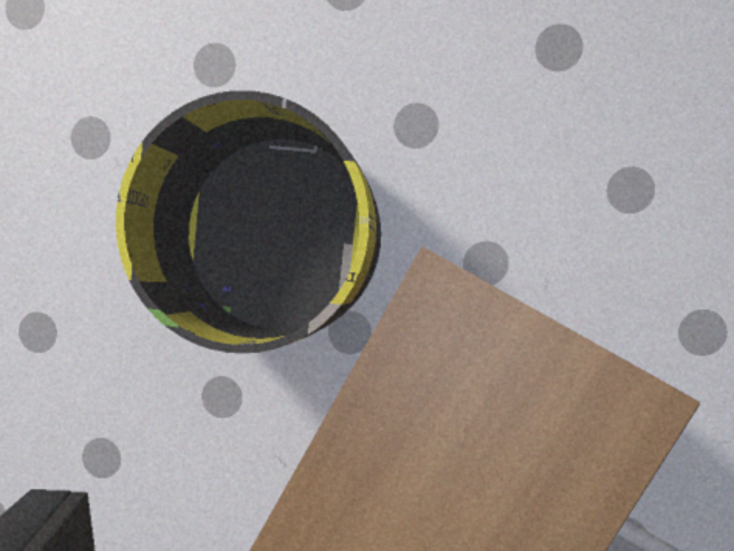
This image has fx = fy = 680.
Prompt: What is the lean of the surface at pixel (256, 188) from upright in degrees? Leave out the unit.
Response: 90

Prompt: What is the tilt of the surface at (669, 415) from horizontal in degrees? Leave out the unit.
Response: 0

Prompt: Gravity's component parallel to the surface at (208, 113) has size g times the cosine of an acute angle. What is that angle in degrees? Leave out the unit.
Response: 1

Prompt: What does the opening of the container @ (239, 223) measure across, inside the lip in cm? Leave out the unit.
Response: 6.1

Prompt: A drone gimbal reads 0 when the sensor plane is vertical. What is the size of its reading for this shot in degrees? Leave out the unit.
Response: 83

